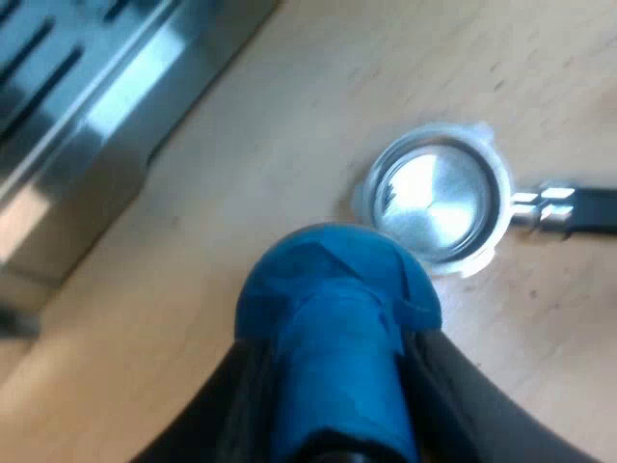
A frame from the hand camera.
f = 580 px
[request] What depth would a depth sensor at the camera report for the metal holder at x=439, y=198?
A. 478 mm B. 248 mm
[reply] B
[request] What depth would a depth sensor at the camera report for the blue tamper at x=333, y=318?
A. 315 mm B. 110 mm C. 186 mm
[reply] B
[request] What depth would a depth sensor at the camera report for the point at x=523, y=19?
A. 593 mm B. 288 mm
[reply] B
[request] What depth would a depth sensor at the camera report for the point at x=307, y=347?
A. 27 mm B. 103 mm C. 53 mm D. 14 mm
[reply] B
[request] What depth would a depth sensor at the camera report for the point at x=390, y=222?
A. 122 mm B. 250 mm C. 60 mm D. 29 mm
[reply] B
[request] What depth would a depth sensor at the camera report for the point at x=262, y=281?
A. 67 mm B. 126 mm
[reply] B
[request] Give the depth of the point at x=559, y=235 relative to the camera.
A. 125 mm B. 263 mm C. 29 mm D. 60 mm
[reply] B
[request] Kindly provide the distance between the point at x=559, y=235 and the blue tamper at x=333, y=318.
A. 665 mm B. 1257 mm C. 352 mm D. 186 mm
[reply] D
